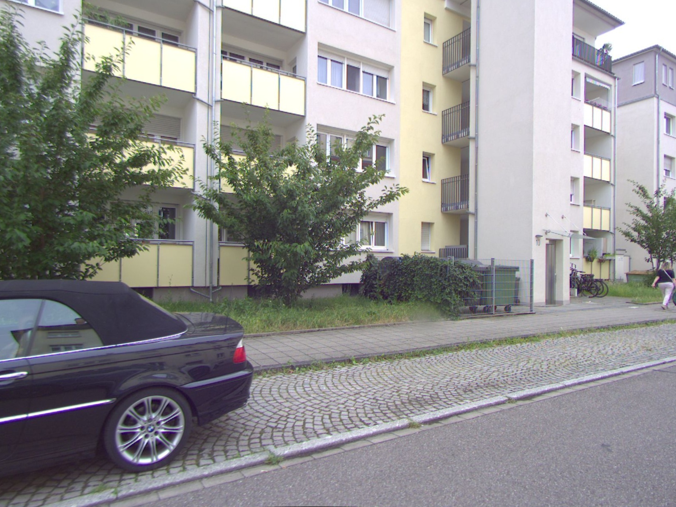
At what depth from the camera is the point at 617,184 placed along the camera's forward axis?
29.9 metres

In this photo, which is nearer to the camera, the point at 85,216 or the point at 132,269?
the point at 85,216

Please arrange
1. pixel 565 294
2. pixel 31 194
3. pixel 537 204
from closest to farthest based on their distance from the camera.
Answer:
pixel 31 194
pixel 537 204
pixel 565 294

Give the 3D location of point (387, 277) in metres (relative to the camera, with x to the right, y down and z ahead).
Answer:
(1.45, 0.70, 12.50)

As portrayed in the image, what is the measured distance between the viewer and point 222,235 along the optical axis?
14463mm

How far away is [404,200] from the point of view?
1670 centimetres

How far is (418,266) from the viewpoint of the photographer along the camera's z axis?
11390 millimetres

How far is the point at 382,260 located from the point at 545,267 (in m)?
6.68

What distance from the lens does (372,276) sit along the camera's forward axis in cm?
1312

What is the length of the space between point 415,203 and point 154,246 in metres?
10.2

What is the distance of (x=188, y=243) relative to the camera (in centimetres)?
1210

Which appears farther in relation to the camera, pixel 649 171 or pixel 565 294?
pixel 649 171

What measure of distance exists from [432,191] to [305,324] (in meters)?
10.8

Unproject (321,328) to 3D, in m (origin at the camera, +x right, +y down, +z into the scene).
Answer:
(-0.34, 1.47, 8.39)

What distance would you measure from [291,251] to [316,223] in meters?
1.17

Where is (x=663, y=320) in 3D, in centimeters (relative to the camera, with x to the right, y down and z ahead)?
(890, 176, 1190)

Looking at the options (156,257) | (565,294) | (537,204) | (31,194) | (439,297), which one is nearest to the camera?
(31,194)

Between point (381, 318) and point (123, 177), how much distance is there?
608 centimetres

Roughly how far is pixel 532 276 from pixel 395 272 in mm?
5361

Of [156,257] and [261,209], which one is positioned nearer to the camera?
[261,209]

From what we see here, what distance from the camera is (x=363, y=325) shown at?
8.97 m

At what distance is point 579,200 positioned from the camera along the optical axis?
87.7 feet

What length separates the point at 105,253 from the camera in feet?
26.5
